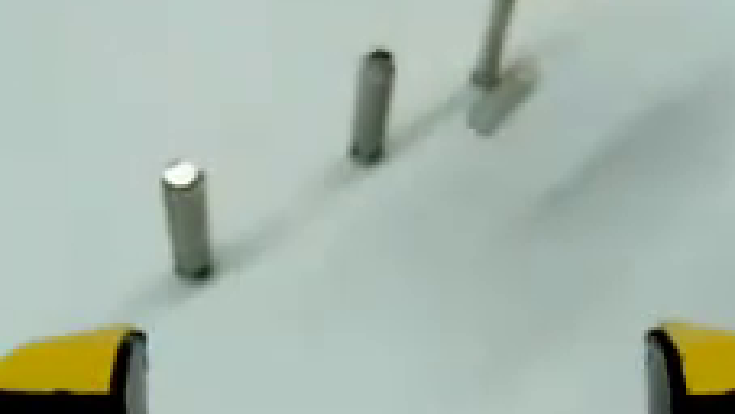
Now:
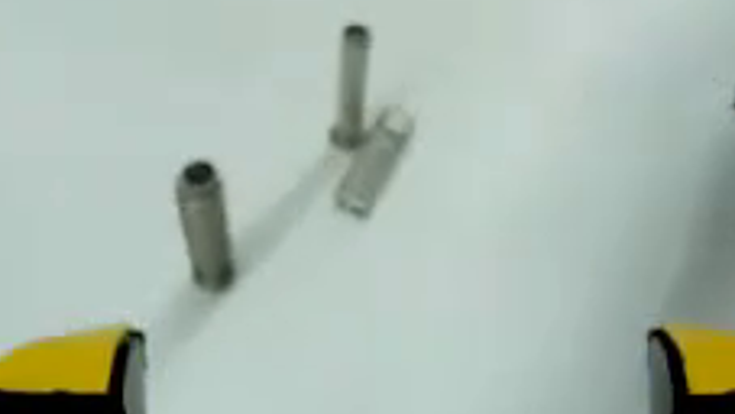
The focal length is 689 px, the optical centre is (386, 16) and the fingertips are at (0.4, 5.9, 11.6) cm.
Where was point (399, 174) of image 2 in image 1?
[521, 113]
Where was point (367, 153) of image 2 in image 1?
[498, 93]
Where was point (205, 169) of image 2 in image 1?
[385, 57]
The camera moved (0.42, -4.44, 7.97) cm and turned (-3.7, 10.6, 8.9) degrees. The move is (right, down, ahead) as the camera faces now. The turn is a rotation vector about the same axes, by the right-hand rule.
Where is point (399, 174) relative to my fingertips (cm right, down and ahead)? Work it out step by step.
Same point in image 1: (521, 113)
Lens distortion: small
With the camera's turn undone = (521, 113) rotated by (3.7, -10.6, -8.9) degrees = (401, 55)
Disparity in y = 55 - 174 = -119 px
Pixels from centre = 55 - 16 = 39 px
Depth = (focal length * move down - pixels from centre * move ahead) / disparity = (689 * (-4.44) - 39 * 7.97) / (-119) = (-3059.16 - 310.83) / (-119) = -3369.99 / (-119) = 28.3 cm
Right of the camera = (x - centre x) * depth / focal length = (399 - 386) * 28.3 / 689 = 0.5 cm
Down from the camera = (y - centre y) * depth / focal length = (174 - 16) * 28.3 / 689 = 6.5 cm
From the fingertips = (right, down, depth) - fingertips = (0.5, 6.5, 28.3) - (0.4, 5.9, 11.6) = (0.1, 0.6, 16.7) cm
Would the fingertips close on that exact spot? no
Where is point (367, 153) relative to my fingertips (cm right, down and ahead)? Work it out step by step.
Same point in image 1: (498, 93)
Lens distortion: small
With the camera's turn undone = (498, 93) rotated by (3.7, -10.6, -8.9) degrees = (377, 39)
Disparity in y = 39 - 153 = -114 px
Pixels from centre = 39 - 16 = 23 px
Depth = (focal length * move down - pixels from centre * move ahead) / disparity = (689 * (-4.44) - 23 * 7.97) / (-114) = (-3059.16 - 183.31) / (-114) = -3242.47 / (-114) = 28.4 cm
Right of the camera ~ -0.8 cm
Down from the camera ~ 5.8 cm
From the fingertips = (right, down, depth) - fingertips = (-0.8, 5.8, 28.4) - (0.4, 5.9, 11.6) = (-1.2, -0.1, 16.8) cm
Would the fingertips close on that exact spot? no
